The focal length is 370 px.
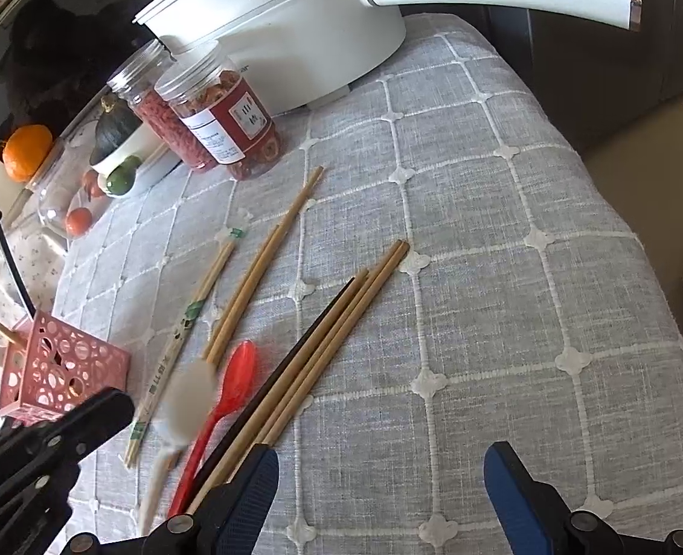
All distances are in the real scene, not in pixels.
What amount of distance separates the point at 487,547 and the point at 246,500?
0.365 feet

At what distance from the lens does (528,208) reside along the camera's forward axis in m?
0.19

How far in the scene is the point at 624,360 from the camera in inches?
5.23

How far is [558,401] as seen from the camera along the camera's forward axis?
13.9cm

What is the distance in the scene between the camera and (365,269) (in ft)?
0.71

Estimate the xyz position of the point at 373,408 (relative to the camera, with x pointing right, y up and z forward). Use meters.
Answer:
(0.015, -0.064, 0.175)

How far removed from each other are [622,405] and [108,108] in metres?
0.53

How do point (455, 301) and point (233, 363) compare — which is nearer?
point (455, 301)

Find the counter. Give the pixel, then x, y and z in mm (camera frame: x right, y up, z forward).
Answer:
[502, 303], at (80, -11, 174)

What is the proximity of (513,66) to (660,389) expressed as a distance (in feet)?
1.37

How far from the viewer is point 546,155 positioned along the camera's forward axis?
203mm

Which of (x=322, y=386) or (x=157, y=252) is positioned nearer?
(x=322, y=386)

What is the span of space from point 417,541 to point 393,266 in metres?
0.14

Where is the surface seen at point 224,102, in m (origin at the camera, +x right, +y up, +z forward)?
(-0.089, 0.135, 0.249)

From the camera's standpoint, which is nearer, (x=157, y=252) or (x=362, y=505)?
(x=362, y=505)

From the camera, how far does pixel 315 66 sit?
28.7 centimetres

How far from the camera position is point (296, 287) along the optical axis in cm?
23.2

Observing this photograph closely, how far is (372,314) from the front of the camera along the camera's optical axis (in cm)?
20.1
